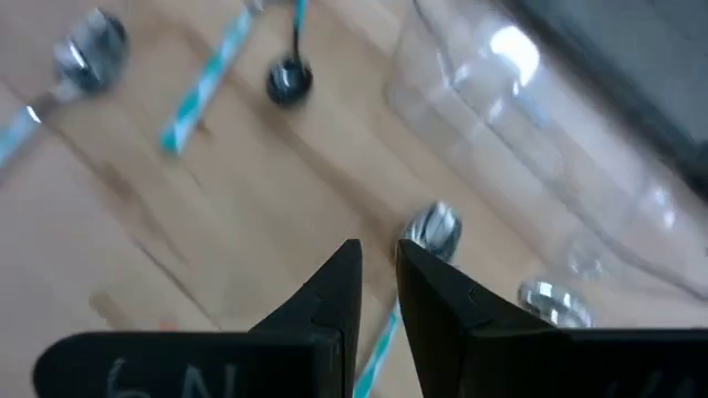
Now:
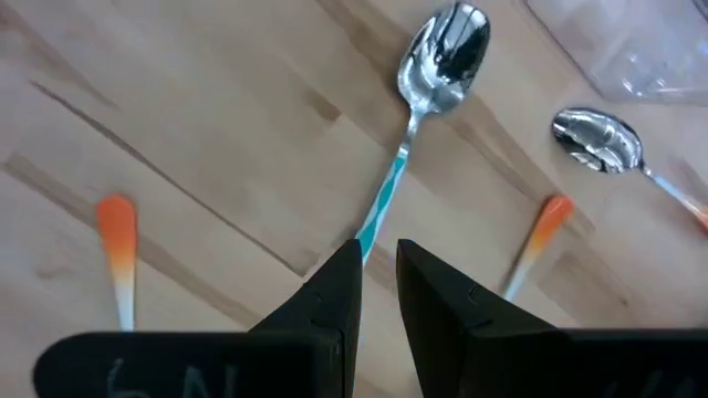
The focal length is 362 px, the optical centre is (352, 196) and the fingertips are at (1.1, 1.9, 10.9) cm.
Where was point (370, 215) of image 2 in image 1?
[369, 362]
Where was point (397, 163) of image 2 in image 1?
[393, 319]
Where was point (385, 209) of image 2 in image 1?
[382, 357]
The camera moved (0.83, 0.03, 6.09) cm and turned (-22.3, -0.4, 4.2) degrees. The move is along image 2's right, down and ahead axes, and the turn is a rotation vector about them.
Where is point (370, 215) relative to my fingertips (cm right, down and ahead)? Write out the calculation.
Match in image 1: (369, 362)
Lens distortion: small
With the camera's turn undone = (369, 362) rotated by (22.3, 0.4, -4.2) degrees = (376, 209)
Disparity in x = 376 - 370 = 6 px, too small to triangulate
Estimated depth ≈ 20.1 cm
Right of the camera = (x - centre x) × depth / focal length = (370 - 352) × 20.1 / 362 = 1.0 cm
Down from the camera = (y - centre y) × depth / focal length = (215 - 196) × 20.1 / 362 = 1.1 cm
Offset = (right, down, depth) - fingertips = (1.0, 1.1, 20.1) - (1.1, 1.9, 10.9) = (-0.1, -0.8, 9.2) cm
Would closing now pinch that exact spot? no
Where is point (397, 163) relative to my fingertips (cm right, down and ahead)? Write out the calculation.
Match in image 1: (393, 319)
Lens distortion: small
With the camera's turn undone = (393, 319) rotated by (22.3, 0.4, -4.2) degrees = (397, 171)
Disparity in y = 171 - 163 = 8 px, too small to triangulate
Estimated depth ≈ 19.7 cm
Right of the camera = (x - centre x) × depth / focal length = (397 - 352) × 19.7 / 362 = 2.4 cm
Down from the camera = (y - centre y) × depth / focal length = (163 - 196) × 19.7 / 362 = -1.8 cm
Offset = (right, down, depth) - fingertips = (2.4, -1.8, 19.7) - (1.1, 1.9, 10.9) = (1.3, -3.7, 8.8) cm
Would closing now pinch that exact spot? no
